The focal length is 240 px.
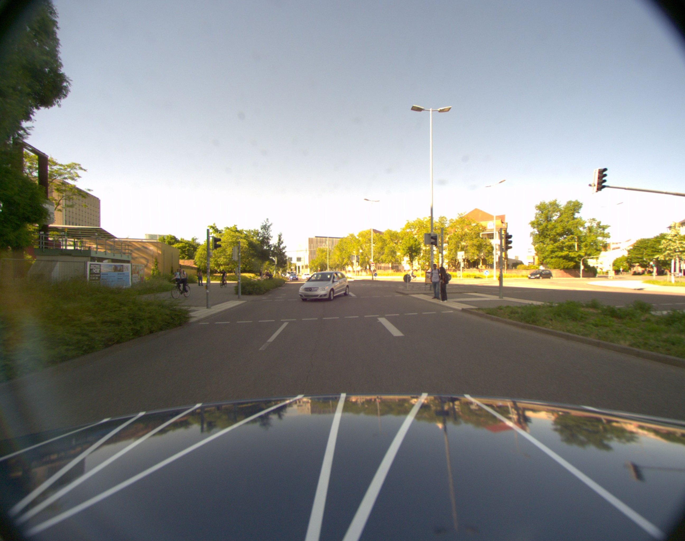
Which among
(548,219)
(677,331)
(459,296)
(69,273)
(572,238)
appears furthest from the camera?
(548,219)

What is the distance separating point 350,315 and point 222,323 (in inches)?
177

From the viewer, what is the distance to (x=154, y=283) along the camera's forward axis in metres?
16.5

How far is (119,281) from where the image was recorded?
53.3 feet

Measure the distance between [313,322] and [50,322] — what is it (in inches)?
230

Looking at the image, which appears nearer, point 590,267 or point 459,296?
point 459,296

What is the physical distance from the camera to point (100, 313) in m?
5.36

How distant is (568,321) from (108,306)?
11.3 meters

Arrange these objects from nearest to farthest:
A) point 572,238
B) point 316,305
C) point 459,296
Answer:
point 316,305 < point 459,296 < point 572,238

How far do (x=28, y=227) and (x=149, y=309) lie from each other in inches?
351

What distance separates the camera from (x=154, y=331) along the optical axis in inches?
238

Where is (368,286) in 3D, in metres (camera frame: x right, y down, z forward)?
(2.50, 1.35, 24.56)

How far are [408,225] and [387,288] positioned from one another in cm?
5981

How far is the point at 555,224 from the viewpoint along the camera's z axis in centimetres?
6651

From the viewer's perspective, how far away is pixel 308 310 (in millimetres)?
10470

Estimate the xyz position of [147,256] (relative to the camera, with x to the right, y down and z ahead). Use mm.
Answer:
(-28209, -2406, 34618)

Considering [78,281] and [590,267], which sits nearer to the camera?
[78,281]

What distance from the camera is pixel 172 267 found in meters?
40.5

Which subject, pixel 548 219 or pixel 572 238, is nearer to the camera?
pixel 572 238

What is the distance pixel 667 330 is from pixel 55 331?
12695mm

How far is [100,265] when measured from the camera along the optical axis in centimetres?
1477

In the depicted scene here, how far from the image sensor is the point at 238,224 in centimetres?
5058

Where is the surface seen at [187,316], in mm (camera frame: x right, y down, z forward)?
(-4795, 1315, 7369)
